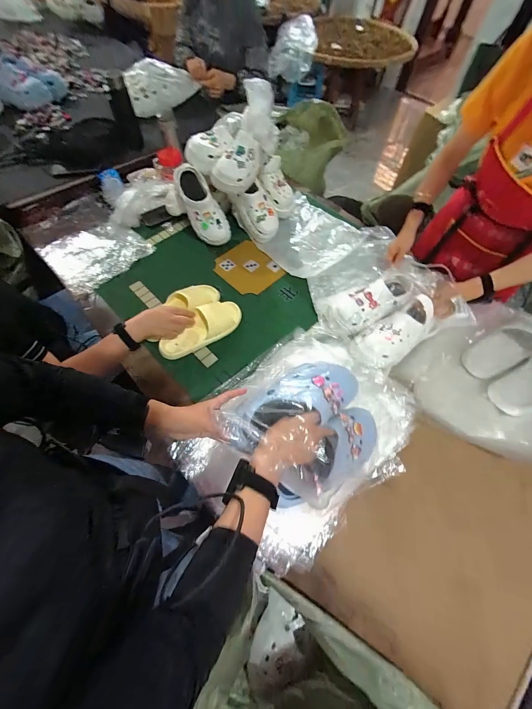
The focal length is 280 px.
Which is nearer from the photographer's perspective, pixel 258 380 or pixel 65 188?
pixel 258 380

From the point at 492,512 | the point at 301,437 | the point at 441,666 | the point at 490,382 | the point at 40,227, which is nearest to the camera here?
the point at 301,437

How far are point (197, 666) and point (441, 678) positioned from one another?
501 mm

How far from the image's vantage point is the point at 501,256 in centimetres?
77.1

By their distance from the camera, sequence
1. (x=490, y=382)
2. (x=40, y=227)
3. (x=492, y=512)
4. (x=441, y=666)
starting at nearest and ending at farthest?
(x=441, y=666) < (x=492, y=512) < (x=490, y=382) < (x=40, y=227)

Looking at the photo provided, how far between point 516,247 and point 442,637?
899 millimetres

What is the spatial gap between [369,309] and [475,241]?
39.4cm

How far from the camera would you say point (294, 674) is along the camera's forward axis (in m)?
0.720

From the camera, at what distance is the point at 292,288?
0.858 metres

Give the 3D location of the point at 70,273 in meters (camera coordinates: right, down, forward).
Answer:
(-0.604, -0.249, 0.850)

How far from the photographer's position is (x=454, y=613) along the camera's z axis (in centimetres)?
51.9

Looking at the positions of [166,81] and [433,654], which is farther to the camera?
[166,81]

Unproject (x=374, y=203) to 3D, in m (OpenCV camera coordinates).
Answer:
(0.373, -0.521, 0.952)

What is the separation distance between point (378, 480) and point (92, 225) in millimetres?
1139

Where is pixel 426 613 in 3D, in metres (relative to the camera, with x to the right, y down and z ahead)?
(0.307, 0.494, 0.526)

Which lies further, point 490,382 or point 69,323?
point 69,323

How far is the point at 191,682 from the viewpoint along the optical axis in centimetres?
23.1

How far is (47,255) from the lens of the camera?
86.3 cm

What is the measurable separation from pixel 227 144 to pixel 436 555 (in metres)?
1.166

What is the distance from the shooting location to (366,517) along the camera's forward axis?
653mm

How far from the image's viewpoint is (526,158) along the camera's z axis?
22.40 inches

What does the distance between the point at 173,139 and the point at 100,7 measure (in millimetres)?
1153

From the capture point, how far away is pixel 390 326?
0.696 metres
